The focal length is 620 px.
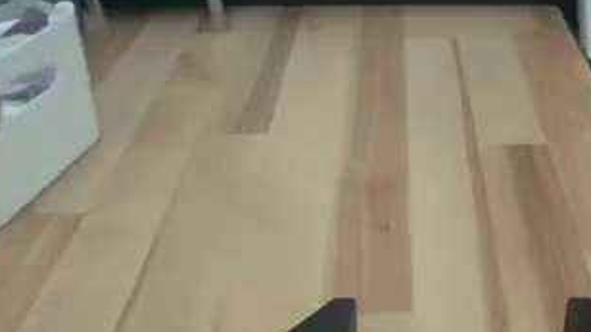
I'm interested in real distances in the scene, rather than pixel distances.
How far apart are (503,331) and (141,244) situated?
18.9 centimetres

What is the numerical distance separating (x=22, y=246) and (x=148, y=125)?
12.1 centimetres

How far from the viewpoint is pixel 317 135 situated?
1.336 feet

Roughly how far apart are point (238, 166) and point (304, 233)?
77mm

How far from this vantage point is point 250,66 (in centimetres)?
49.6

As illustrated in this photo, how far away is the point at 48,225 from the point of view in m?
0.360

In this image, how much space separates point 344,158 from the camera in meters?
0.383

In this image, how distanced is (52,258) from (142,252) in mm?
44

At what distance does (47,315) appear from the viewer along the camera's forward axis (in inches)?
11.98

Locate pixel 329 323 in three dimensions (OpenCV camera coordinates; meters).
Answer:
(0.005, 0.023, 0.091)

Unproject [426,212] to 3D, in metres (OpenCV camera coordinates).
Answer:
(0.072, 0.025, 0.333)

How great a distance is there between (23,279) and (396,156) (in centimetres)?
20.8

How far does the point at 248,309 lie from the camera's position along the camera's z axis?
0.291 metres

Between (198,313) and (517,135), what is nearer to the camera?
(198,313)

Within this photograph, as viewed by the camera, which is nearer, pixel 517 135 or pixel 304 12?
pixel 517 135

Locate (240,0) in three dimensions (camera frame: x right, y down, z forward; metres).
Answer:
(-0.046, -0.148, 0.596)

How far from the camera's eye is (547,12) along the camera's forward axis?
1.757 feet

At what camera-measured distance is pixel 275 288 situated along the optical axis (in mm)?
299

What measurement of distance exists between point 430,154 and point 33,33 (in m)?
0.229

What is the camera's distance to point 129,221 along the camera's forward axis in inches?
14.01

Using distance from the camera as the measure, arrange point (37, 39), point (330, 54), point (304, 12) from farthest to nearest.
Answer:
point (304, 12) > point (330, 54) > point (37, 39)

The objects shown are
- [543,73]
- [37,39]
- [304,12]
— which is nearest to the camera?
[37,39]
